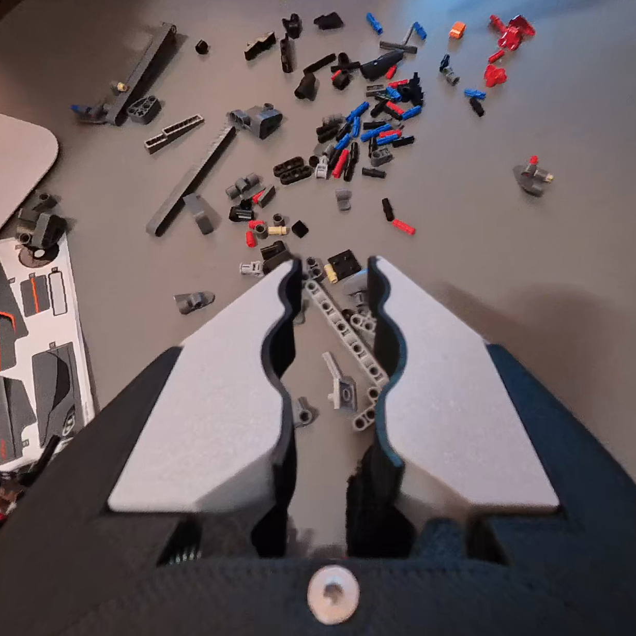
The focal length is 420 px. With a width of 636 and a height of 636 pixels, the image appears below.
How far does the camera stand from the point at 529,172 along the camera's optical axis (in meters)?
0.278

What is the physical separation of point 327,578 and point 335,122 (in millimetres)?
311

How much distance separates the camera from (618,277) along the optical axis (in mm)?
254

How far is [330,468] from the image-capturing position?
0.223 metres

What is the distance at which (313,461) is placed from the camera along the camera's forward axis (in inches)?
8.88

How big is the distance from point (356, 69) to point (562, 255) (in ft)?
0.713

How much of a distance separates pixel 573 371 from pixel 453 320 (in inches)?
7.05

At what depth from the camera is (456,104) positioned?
0.313 meters

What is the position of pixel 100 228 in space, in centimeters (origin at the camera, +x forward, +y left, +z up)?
(28.7, 14.6, 6.1)

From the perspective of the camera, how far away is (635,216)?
0.269m

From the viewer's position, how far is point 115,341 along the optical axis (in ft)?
0.843

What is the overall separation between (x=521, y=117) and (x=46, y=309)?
0.356 meters

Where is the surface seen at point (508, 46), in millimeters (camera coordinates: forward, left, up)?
(330, -158, 225)

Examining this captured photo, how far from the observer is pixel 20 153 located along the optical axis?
310 mm

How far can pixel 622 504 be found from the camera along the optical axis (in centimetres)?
6.1

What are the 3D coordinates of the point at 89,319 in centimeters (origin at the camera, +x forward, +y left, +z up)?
(26.2, 13.9, -0.1)
